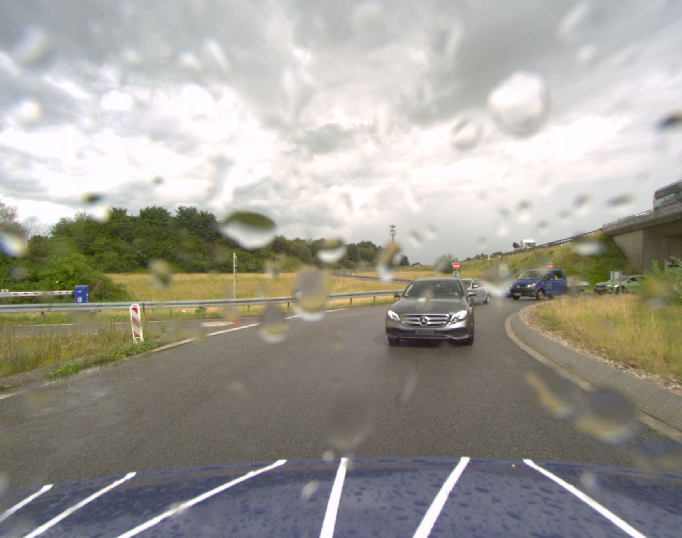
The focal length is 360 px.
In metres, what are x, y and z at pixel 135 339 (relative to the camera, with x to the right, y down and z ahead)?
(-5.05, 1.73, 8.75)

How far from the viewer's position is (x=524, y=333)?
8764mm

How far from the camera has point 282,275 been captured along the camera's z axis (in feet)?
215

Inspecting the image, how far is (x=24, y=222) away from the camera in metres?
27.9

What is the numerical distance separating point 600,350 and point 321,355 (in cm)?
516

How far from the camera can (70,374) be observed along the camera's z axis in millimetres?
6395

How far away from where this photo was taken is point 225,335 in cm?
1070

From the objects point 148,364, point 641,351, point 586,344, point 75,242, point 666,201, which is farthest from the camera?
point 75,242

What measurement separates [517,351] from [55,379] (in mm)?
8719

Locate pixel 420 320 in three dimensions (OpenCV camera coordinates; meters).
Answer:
(1.63, 1.07, 7.23)

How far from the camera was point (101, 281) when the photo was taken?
94.6 feet

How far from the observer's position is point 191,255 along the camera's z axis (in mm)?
80482

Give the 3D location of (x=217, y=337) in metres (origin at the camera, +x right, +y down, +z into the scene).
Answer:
(-3.61, 2.02, 10.40)

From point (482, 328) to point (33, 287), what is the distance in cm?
2970

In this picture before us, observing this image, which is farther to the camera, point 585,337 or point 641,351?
point 585,337

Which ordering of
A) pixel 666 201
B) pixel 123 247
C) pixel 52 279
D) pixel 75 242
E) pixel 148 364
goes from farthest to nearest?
pixel 75 242
pixel 123 247
pixel 666 201
pixel 52 279
pixel 148 364

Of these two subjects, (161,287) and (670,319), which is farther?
(161,287)

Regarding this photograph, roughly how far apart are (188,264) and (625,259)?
77.4m

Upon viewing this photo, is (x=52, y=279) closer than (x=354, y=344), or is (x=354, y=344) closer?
(x=354, y=344)

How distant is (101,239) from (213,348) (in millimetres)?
81973

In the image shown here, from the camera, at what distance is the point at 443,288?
9.19 meters

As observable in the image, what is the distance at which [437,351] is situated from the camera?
7442mm

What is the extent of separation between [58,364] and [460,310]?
25.1 ft
